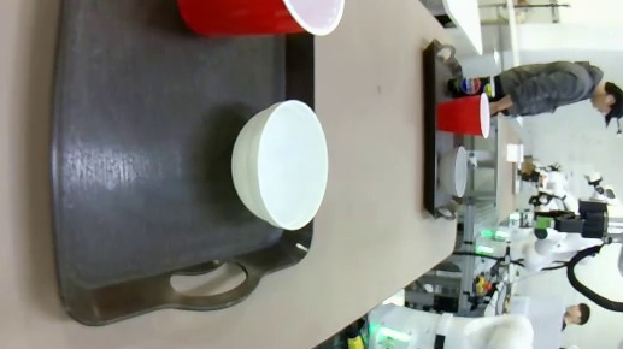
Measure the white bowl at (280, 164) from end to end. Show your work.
True size ~ 10.3 cm
Edge pixels: (280, 102), (280, 228)
Size in the image = 228 - 102 = 126 px
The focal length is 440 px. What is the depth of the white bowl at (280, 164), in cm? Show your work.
Depth = focal length * true size / size in the image = 440 * 10.3 / 126 = 36.0 cm
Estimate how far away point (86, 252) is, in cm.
27.0
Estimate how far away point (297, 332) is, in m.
0.505
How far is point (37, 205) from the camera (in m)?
0.238
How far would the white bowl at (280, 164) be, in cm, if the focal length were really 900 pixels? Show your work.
Depth = focal length * true size / size in the image = 900 * 10.3 / 126 = 73.6 cm
